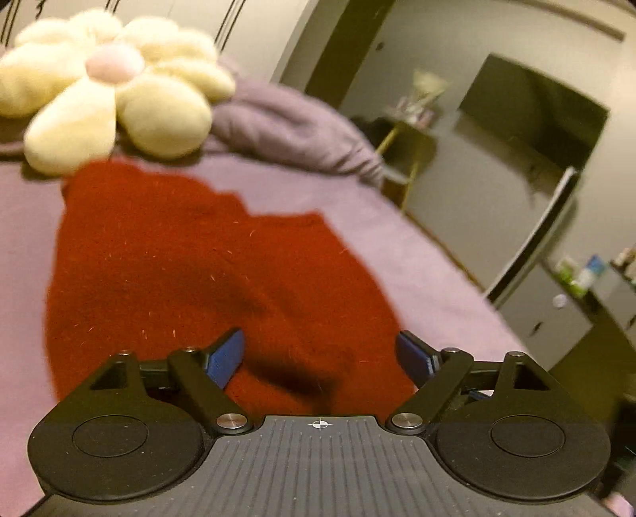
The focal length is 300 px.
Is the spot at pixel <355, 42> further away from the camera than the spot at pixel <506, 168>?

Yes.

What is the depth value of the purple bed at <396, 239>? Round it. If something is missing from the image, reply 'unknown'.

52 centimeters.

